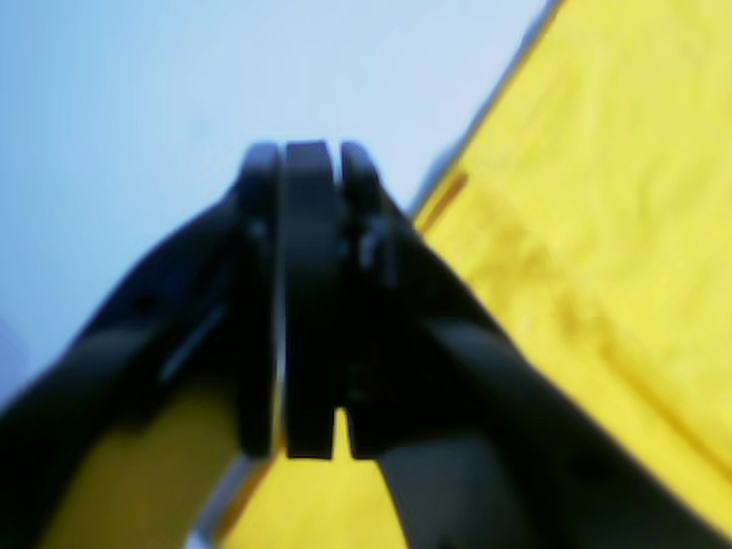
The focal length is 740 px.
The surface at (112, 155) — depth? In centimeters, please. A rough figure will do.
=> Roughly 26cm from the viewpoint.
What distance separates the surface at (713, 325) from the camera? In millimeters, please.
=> Estimated at 290mm.
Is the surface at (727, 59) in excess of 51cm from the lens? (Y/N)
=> N
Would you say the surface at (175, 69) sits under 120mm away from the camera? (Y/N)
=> N
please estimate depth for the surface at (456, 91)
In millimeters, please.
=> Estimated at 289mm.
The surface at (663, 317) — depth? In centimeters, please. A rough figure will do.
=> About 29cm.
